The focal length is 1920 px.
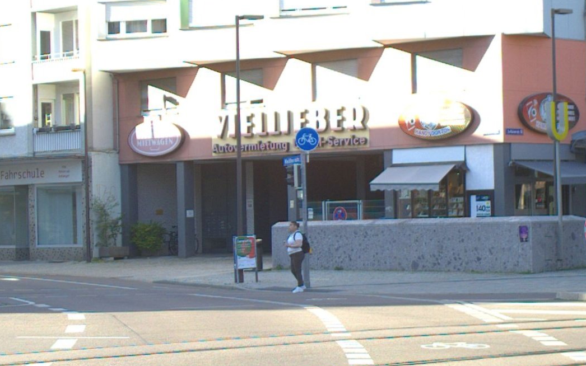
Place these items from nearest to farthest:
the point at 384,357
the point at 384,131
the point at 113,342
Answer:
the point at 384,357 < the point at 113,342 < the point at 384,131

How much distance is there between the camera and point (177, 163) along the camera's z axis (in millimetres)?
73748

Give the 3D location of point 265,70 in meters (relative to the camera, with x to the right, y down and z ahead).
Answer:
(-0.97, -3.94, 67.68)

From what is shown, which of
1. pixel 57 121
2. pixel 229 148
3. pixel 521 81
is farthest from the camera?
pixel 57 121

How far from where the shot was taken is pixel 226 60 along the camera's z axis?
226 ft

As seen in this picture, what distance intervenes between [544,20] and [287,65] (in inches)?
423

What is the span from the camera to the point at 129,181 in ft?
236

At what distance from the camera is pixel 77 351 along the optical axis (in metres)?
21.7

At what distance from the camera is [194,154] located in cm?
7000

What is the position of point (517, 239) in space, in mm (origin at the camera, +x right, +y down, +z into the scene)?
(5905, 1478, 50788)

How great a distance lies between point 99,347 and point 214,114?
46862 mm

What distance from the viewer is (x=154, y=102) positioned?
71.5 meters

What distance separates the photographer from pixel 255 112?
6777cm

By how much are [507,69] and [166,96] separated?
1606cm

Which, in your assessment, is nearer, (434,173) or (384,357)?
(384,357)

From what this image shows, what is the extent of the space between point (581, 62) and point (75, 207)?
2189 cm

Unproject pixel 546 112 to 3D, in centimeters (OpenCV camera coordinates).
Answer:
(790, -218, 6024)

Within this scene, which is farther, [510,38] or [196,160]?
[196,160]

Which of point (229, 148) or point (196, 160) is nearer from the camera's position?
point (229, 148)

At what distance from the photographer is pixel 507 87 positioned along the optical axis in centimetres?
5994

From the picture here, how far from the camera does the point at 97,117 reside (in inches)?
2909

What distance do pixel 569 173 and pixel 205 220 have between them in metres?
14.7

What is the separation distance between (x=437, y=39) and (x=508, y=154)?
467 cm
